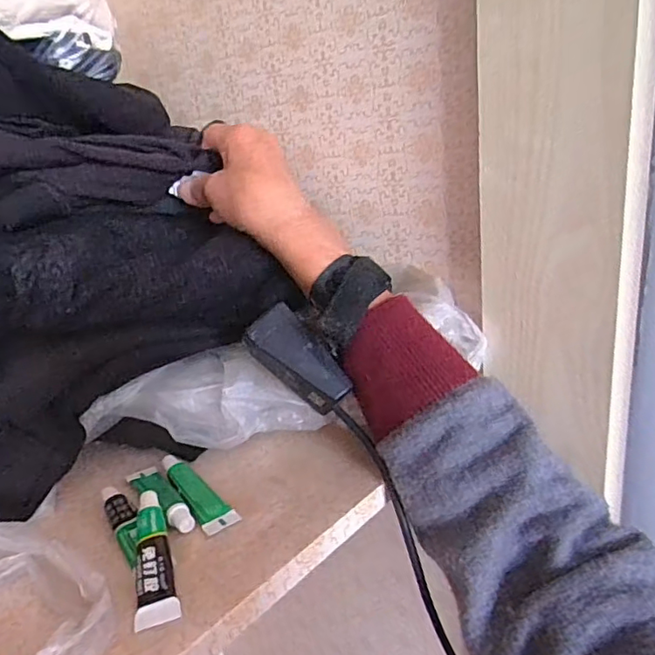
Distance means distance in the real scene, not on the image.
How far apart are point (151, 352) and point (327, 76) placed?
0.783 ft

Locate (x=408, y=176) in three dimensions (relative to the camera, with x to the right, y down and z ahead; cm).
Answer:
(5.7, -10.7, 39.4)

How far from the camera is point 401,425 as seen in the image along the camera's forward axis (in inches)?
11.84

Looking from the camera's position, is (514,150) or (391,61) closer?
(514,150)

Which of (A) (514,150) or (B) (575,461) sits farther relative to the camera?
(B) (575,461)

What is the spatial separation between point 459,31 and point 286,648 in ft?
2.505

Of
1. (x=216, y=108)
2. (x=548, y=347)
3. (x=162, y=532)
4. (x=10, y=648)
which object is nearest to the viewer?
(x=10, y=648)

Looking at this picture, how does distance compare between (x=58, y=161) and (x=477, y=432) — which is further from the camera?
(x=58, y=161)

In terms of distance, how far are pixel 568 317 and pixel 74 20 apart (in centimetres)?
38.0

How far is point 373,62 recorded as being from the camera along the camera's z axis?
38.1 centimetres

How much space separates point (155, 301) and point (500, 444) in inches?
8.40

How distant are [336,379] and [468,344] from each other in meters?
0.096

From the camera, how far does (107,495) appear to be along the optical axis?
0.314 metres

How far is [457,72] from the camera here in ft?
1.126

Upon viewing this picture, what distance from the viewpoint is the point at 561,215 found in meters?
0.308

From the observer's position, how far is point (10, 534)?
26.1 cm

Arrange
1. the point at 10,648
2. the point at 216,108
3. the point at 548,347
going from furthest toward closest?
1. the point at 216,108
2. the point at 548,347
3. the point at 10,648

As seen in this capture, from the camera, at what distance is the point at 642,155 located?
0.307m

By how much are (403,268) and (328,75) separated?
0.153 m

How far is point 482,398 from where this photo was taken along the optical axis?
296 millimetres

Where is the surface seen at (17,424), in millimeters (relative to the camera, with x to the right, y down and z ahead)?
(-168, 53, 301)

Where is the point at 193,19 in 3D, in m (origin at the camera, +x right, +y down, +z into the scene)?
(-0.118, -0.272, 0.490)

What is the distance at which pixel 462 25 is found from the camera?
331 mm
